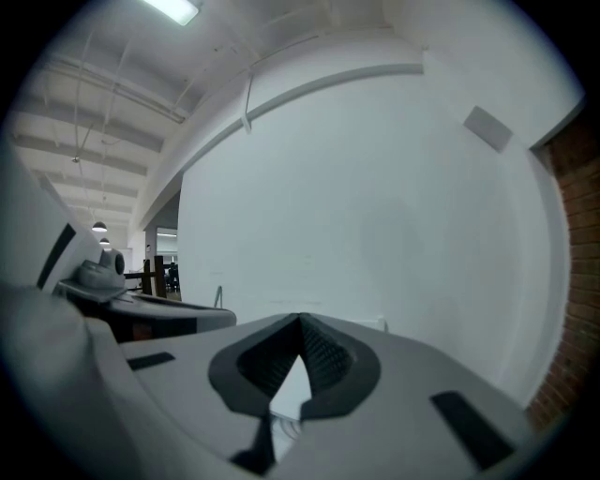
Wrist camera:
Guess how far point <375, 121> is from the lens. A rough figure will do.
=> 0.49 metres
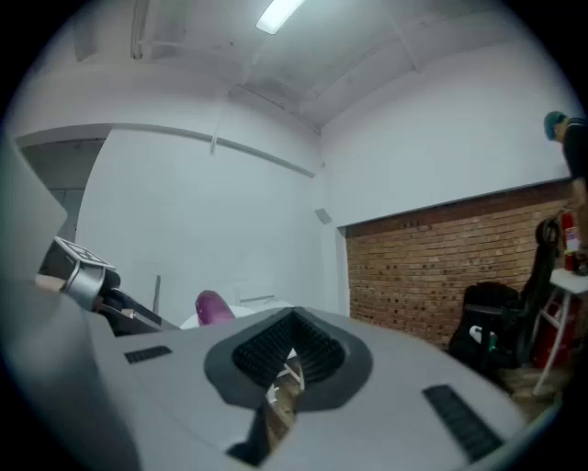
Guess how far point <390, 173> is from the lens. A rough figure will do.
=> 1.16 metres
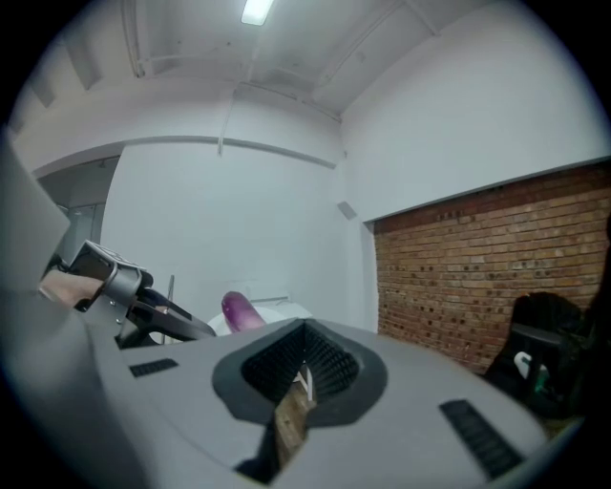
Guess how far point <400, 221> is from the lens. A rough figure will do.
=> 1.24 metres
